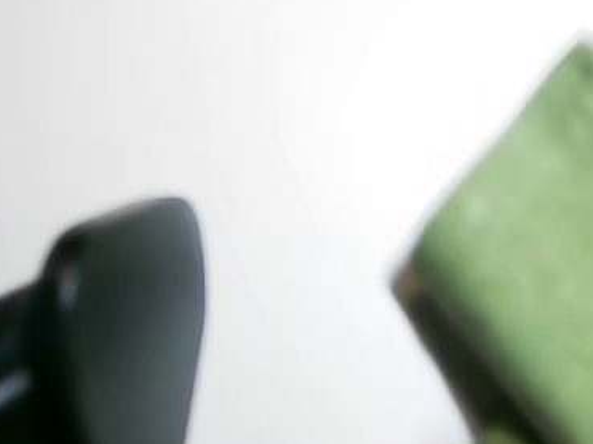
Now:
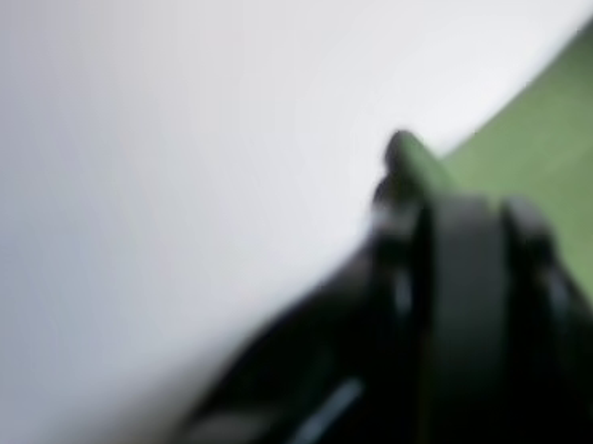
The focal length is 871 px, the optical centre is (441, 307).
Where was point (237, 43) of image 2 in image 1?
out of view
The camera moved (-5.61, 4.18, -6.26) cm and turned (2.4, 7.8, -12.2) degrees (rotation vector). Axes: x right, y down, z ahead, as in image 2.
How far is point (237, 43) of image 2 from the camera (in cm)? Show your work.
In image 1: out of view, so can't triangulate
Depth by eye ≈ 22.5 cm
